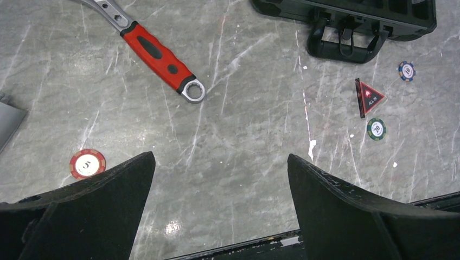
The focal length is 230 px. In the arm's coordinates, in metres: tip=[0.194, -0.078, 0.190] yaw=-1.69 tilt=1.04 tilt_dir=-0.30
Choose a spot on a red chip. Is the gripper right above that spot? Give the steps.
Red chip: pixel (87, 164)
Going straight down, the gripper lands at: (186, 159)
Offset right in the picture ≈ -0.121 m
Offset up in the picture ≈ -0.008 m
Picture right, in the arm's axes = (cos(yaw), sin(yaw)) = (cos(-1.69), sin(-1.69)) = (-0.119, -0.993)
Picture up, in the arm's axes = (-sin(yaw), cos(yaw)) = (0.993, -0.119)
Move = offset right × picture right + offset up × picture up = -0.121 × (-0.119, -0.993) + (-0.008) × (0.993, -0.119) = (0.006, 0.121) m
New position = tip + move = (0.194, -0.078) + (0.006, 0.121) = (0.200, 0.043) m
Distance to move = √(0.006² + 0.121²) = 0.121 m
Lined up (within 0.02 m)? 0.121 ≥ 0.02, so no
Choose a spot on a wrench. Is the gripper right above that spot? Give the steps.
Wrench: pixel (160, 54)
Going straight down, the gripper lands at: (186, 159)
Offset right in the picture ≈ -0.042 m
Offset up in the picture ≈ 0.137 m
Picture right, in the arm's axes = (cos(yaw), sin(yaw)) = (cos(-1.69), sin(-1.69)) = (-0.119, -0.993)
Picture up, in the arm's axes = (-sin(yaw), cos(yaw)) = (0.993, -0.119)
Move = offset right × picture right + offset up × picture up = -0.042 × (-0.119, -0.993) + 0.137 × (0.993, -0.119) = (0.141, 0.025) m
New position = tip + move = (0.194, -0.078) + (0.141, 0.025) = (0.335, -0.053) m
Distance to move = √(0.141² + 0.025²) = 0.143 m
Lined up (within 0.02 m)? 0.143 ≥ 0.02, so no
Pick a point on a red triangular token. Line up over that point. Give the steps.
Red triangular token: pixel (370, 97)
Going straight down, the gripper lands at: (186, 159)
Offset right in the picture ≈ 0.314 m
Offset up in the picture ≈ 0.111 m
Picture right, in the arm's axes = (cos(yaw), sin(yaw)) = (cos(-1.69), sin(-1.69)) = (-0.119, -0.993)
Picture up, in the arm's axes = (-sin(yaw), cos(yaw)) = (0.993, -0.119)
Move = offset right × picture right + offset up × picture up = 0.314 × (-0.119, -0.993) + 0.111 × (0.993, -0.119) = (0.073, -0.325) m
New position = tip + move = (0.194, -0.078) + (0.073, -0.325) = (0.267, -0.403) m
Distance to move = √(0.073² + (-0.325)²) = 0.333 m
Lined up already (within 0.02 m)? 0.333 ≥ 0.02, so no
